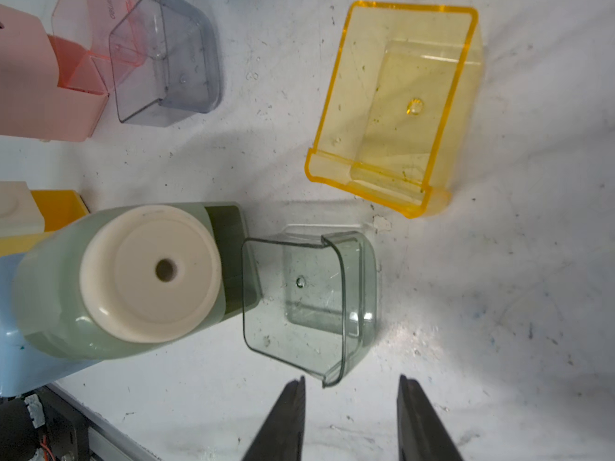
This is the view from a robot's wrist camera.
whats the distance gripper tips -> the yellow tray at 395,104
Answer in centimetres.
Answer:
10.5 centimetres
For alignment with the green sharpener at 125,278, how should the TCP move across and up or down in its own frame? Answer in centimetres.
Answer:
left by 8.0 centimetres, up by 2.1 centimetres
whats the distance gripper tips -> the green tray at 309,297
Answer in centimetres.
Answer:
7.2 centimetres
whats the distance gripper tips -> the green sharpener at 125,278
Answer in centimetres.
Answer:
8.7 centimetres
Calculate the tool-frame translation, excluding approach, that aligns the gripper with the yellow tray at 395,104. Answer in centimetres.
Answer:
right by 1.7 centimetres, up by 6.9 centimetres
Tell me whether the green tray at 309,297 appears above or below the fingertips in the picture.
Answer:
above
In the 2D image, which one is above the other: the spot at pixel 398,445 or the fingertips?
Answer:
the fingertips
